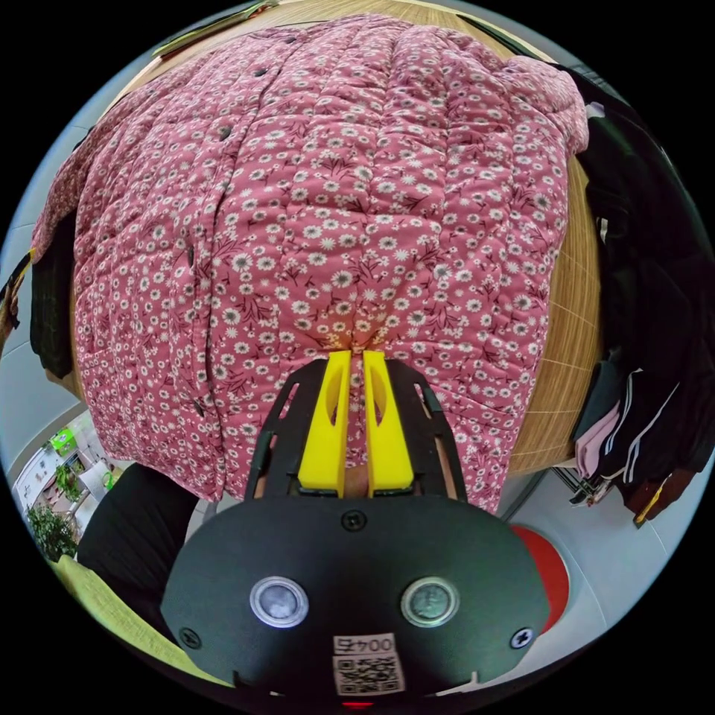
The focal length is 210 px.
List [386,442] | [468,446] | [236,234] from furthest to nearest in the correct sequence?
[468,446] → [236,234] → [386,442]

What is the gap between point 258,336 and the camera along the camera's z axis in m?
0.131

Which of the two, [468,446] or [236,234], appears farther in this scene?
[468,446]

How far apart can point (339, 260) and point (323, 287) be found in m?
0.020

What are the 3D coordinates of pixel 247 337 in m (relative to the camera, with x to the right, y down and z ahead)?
(-0.077, -0.019, 0.130)

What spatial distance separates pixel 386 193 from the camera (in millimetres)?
106

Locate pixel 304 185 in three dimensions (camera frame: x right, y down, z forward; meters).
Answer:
(-0.035, -0.115, 0.099)

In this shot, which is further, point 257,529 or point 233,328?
point 233,328

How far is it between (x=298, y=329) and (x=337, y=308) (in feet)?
0.097

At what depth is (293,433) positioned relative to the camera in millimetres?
73

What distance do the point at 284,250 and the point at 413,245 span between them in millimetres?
82

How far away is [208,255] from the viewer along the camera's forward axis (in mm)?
105

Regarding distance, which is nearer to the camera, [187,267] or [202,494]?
[187,267]

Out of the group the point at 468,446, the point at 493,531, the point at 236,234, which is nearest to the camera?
the point at 493,531

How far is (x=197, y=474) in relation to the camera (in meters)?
0.164

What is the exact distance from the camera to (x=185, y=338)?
0.407 ft

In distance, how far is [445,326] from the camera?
13.9cm

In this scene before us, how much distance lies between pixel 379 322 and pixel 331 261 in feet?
0.164

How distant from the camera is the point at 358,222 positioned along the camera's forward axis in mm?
111

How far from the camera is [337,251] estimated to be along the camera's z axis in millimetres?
114

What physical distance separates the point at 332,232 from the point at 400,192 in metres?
0.053

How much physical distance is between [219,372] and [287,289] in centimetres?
8.4

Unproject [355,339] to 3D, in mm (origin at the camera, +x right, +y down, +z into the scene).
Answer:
(-3, -18, 140)
